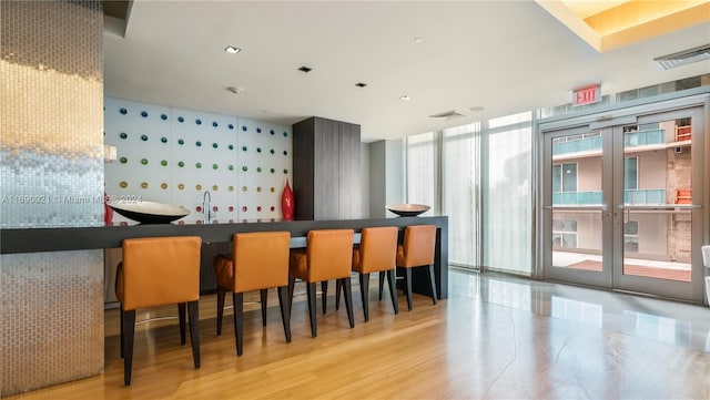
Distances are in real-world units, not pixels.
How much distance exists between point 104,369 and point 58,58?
80.6 inches

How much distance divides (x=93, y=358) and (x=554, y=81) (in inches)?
179

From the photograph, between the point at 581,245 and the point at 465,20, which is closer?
the point at 465,20

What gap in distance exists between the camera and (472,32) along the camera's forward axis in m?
2.59

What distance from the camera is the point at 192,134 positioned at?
15.6 ft

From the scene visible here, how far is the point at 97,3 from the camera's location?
2344 millimetres

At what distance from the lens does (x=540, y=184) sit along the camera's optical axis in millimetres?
5344

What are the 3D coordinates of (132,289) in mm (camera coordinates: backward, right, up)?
(-2174, -1372, -554)

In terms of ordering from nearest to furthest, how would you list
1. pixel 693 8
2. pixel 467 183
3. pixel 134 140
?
pixel 693 8 < pixel 134 140 < pixel 467 183

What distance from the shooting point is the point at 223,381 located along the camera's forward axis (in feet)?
7.24

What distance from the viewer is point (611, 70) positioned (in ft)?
10.8

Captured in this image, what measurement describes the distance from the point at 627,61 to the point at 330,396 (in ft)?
11.9

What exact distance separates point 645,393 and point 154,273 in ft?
9.97

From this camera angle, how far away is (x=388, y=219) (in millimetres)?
3791

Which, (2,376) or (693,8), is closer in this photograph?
(2,376)

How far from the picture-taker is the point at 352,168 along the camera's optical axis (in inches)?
223

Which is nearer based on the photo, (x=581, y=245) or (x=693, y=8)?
(x=693, y=8)

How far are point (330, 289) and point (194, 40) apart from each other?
324 centimetres

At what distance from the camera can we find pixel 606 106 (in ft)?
15.4

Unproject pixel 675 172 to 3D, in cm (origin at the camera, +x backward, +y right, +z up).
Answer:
(-425, 386, 33)

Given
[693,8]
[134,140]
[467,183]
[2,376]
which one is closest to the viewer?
[2,376]

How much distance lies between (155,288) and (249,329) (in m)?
1.12

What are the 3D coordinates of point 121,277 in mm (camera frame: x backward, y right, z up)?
(-2252, -1492, -496)
